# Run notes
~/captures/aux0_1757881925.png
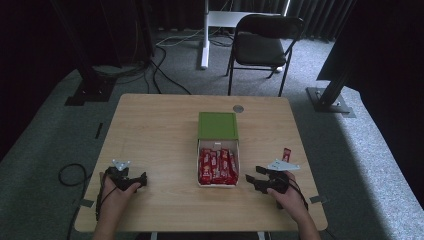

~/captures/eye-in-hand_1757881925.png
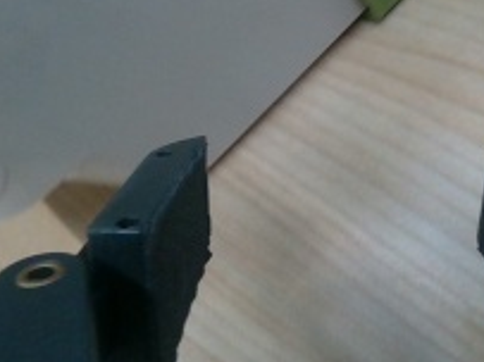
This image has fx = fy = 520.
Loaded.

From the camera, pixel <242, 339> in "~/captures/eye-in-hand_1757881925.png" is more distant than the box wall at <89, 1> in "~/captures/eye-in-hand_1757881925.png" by 0.9 inches.
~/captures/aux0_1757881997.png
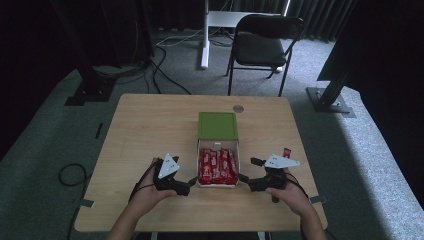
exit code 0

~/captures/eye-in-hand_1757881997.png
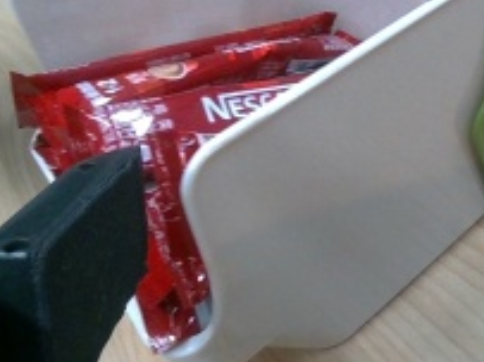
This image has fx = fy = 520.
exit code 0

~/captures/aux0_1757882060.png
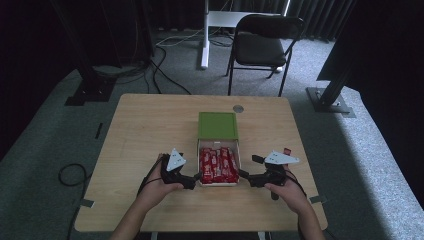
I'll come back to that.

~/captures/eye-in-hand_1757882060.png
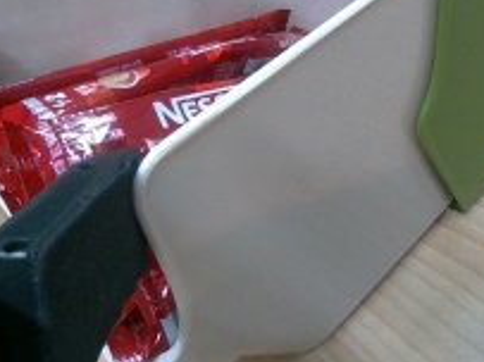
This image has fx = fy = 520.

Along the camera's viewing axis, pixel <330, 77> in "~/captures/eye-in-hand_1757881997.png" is 4.3 inches out.
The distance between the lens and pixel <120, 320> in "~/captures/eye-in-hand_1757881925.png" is 2.9 inches.
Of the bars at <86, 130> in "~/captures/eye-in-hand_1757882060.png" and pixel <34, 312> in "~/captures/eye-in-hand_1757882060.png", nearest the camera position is pixel <34, 312> in "~/captures/eye-in-hand_1757882060.png".
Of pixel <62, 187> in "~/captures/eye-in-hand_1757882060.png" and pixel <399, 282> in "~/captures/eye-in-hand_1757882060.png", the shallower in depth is pixel <62, 187> in "~/captures/eye-in-hand_1757882060.png".
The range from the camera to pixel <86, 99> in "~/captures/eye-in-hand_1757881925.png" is 4.6 inches.
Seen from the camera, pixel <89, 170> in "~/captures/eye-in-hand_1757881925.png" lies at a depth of 5.0 inches.
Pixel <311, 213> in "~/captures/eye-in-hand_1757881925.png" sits 5.7 inches from the camera.
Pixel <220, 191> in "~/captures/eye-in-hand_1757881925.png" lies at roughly 6.2 inches from the camera.
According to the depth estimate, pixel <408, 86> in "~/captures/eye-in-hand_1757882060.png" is 5.3 inches from the camera.
